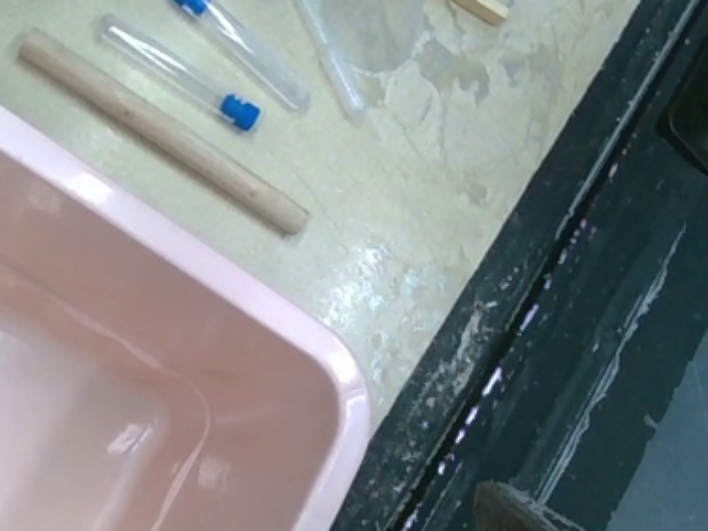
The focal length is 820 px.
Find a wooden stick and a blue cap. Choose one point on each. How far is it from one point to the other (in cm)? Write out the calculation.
Wooden stick: pixel (49, 57), depth ≈ 35.8 cm
Blue cap: pixel (238, 110), depth ≈ 39.1 cm
Gap across the image ≈ 8.3 cm
Depth gap = 39.1 − 35.8 = 3.3 cm
Total distance = √(gap across the image² + depth gap²) = √(8.3² + 3.3²) = 8.9 cm
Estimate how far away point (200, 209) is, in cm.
38.9
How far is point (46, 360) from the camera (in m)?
0.35
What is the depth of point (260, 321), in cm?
24.2
